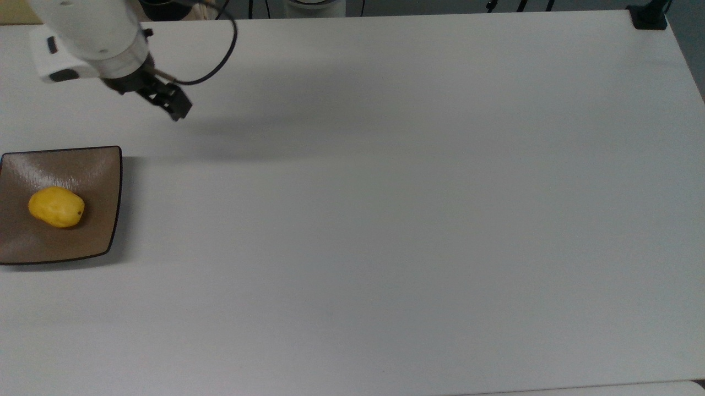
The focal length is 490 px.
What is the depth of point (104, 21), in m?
0.502
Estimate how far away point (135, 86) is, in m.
0.646
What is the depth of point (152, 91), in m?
0.676
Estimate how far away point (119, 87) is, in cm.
63.6
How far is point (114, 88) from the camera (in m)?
0.640
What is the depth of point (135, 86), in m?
0.645
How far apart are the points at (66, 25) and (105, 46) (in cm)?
5.5
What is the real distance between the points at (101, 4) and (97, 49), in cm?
7.0
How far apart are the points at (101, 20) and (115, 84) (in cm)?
14.6
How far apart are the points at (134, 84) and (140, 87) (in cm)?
1.3
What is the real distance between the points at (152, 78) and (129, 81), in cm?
4.2
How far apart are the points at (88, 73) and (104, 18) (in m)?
0.107
